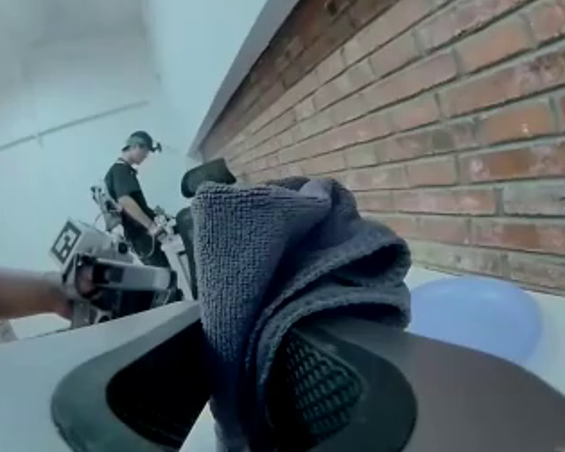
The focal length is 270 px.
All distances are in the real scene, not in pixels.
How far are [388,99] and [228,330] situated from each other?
0.57 m

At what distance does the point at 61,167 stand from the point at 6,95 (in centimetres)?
101.4

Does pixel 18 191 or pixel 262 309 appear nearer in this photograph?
pixel 262 309

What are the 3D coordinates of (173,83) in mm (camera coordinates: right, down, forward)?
(-828, -1080, 1771)

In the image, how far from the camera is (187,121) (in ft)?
5.81

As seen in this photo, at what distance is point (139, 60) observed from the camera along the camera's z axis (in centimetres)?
219.6

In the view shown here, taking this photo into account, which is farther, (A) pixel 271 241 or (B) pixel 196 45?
(B) pixel 196 45

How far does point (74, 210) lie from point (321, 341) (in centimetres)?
287.0

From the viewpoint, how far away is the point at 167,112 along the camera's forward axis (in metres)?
2.40

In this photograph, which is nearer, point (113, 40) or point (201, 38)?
point (201, 38)

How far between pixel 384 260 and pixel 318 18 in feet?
2.27

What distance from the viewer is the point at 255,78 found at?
961mm

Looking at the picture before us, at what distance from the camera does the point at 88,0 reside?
1.56 m

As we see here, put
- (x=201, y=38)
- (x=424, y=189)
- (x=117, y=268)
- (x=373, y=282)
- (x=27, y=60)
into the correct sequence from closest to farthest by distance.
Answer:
(x=373, y=282) < (x=117, y=268) < (x=424, y=189) < (x=201, y=38) < (x=27, y=60)

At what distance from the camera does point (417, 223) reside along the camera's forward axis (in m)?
0.59

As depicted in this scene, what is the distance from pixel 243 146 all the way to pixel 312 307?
4.521 ft

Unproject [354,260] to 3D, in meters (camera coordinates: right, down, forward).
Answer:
(0.026, 0.013, 0.102)

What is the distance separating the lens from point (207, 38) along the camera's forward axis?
0.85 m

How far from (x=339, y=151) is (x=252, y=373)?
0.70 meters

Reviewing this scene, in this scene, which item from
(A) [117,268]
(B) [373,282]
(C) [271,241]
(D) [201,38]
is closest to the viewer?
(C) [271,241]

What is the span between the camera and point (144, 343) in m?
0.07

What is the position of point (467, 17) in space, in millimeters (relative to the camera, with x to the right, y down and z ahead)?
(301, -299, 308)

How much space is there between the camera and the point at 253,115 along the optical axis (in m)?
1.12
